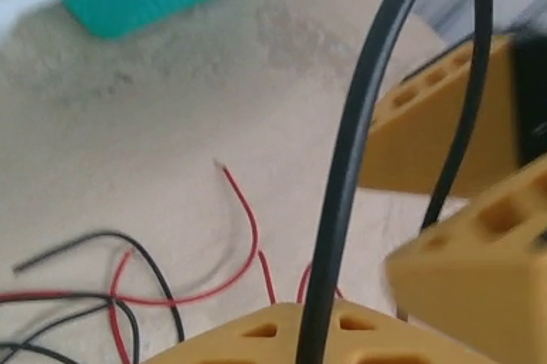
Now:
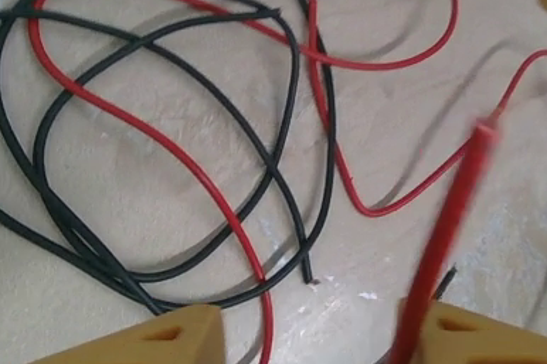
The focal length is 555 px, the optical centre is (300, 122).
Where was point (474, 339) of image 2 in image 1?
on the gripper
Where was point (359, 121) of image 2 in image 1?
hidden
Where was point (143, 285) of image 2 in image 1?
out of view
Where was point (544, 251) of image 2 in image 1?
out of view
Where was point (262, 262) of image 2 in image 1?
out of view
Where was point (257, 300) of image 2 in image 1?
out of view
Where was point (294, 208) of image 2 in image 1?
out of view
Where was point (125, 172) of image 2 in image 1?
out of view
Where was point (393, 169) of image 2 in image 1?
out of view
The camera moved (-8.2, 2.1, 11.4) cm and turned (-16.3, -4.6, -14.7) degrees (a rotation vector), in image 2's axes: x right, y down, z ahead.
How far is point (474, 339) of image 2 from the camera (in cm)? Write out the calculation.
Same point in image 1: it moves with the camera, so can't triangulate
Depth by eye ≈ 7.4 cm
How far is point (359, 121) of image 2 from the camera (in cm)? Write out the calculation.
Same point in image 1: hidden, so can't triangulate
Depth by eye ≈ 23.7 cm
